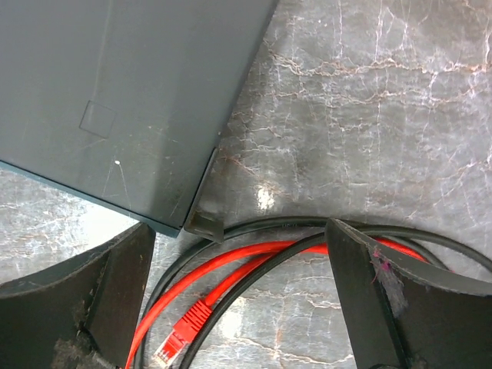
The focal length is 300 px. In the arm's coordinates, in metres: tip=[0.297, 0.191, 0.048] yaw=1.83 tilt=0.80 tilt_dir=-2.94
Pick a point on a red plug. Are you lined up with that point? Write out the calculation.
Red plug: pixel (185, 330)
Where the gripper would land if it went straight down: (237, 215)
Error right in the image ≈ -0.031 m
Error up in the image ≈ -0.063 m
Image right, in the arm's axes = (cos(yaw), sin(yaw)) = (cos(1.83), sin(1.83)) = (-0.256, 0.967)
Image up, in the arm's axes = (-sin(yaw), cos(yaw)) = (-0.967, -0.256)
Move = error right × image right + error up × image up = -0.031 × (-0.256, 0.967) + (-0.063) × (-0.967, -0.256) = (0.069, -0.014) m
New position = tip + move = (0.297, 0.191) + (0.069, -0.014) = (0.366, 0.177) m
Distance to move = √(0.069² + (-0.014)²) = 0.070 m
Lined up (within 0.02 m)? 0.070 ≥ 0.02, so no
